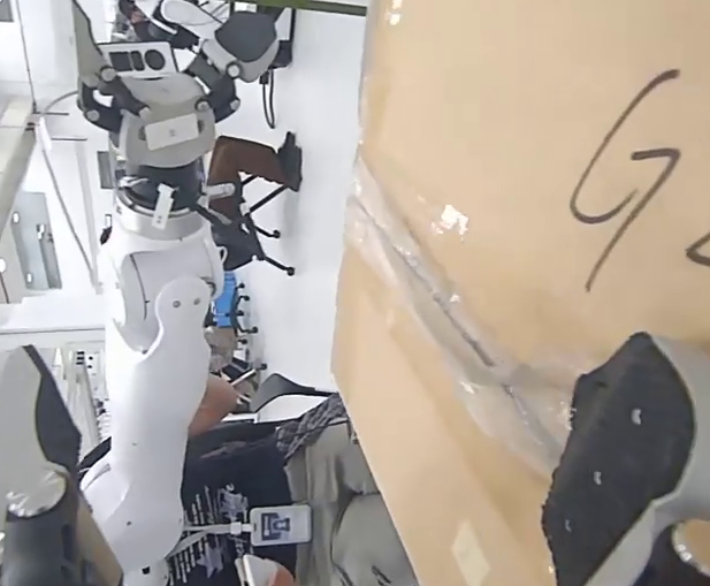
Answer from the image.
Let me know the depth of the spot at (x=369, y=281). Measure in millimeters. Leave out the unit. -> 243
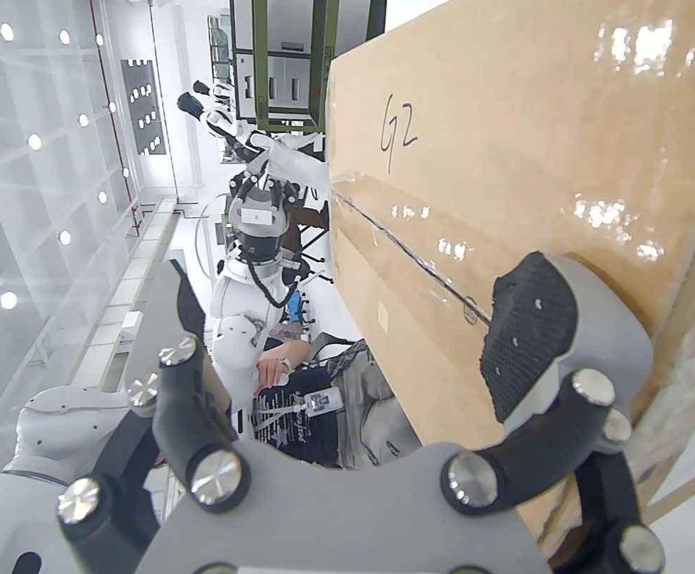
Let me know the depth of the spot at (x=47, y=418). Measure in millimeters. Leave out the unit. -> 487
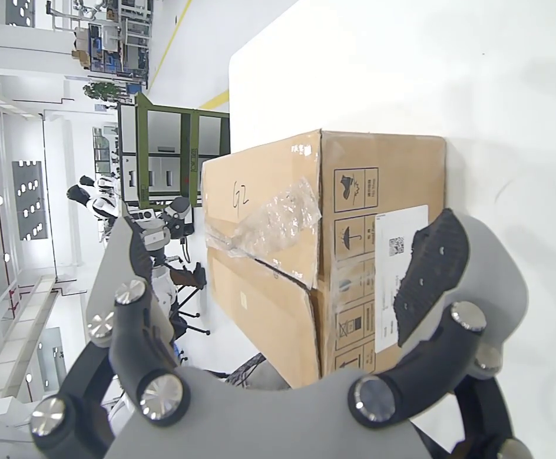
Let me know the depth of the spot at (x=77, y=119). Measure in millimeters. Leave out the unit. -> 5465
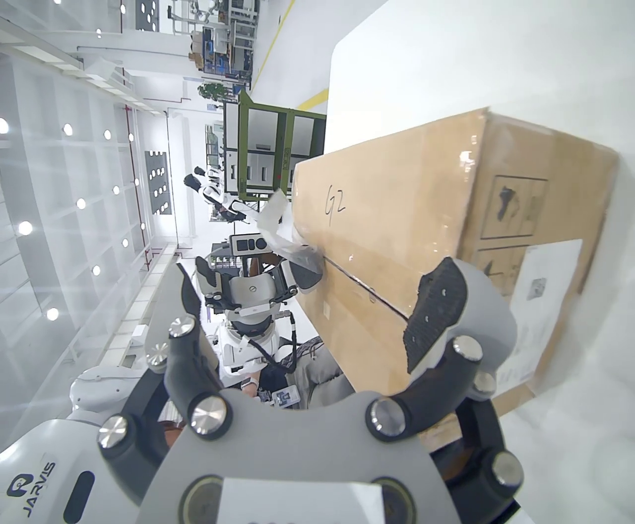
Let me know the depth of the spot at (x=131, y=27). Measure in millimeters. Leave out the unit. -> 4726
